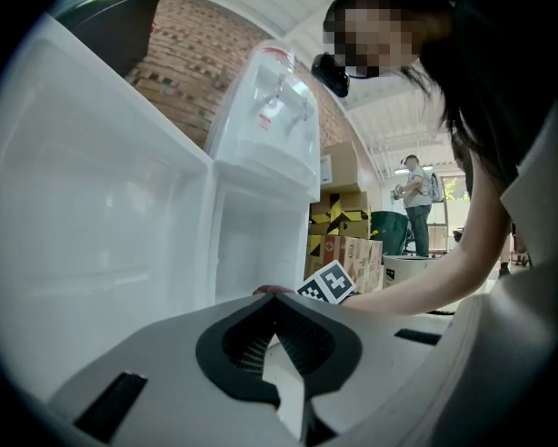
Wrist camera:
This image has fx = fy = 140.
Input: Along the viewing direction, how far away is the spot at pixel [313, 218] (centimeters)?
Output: Looks like 72.8 centimeters.
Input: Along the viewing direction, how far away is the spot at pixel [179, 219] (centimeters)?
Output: Looks like 17.4 centimeters.
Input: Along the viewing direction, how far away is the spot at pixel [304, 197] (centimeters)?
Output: Looks like 36.0 centimeters.
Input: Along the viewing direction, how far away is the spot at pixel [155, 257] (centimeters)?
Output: Looks like 14.5 centimeters.
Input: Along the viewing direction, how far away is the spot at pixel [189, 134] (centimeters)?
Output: Looks like 46.0 centimeters.
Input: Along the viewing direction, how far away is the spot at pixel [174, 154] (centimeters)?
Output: Looks like 13.8 centimeters.
